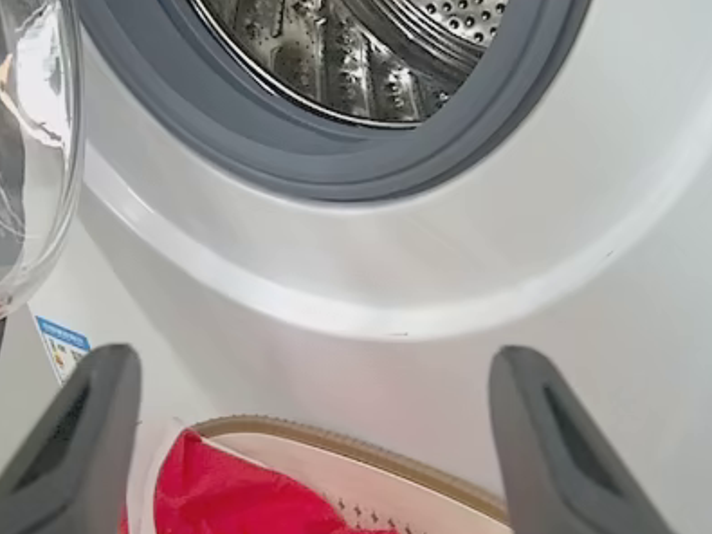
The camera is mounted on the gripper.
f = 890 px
The photo places the basket at column 467, row 518 at a depth of 21.2 in.
Taking depth into account, the surface at column 676, row 432 and the basket at column 467, row 518 are 5.9 in apart.
From the viewpoint of this photo, the surface at column 253, row 17 is 30.5 in away.
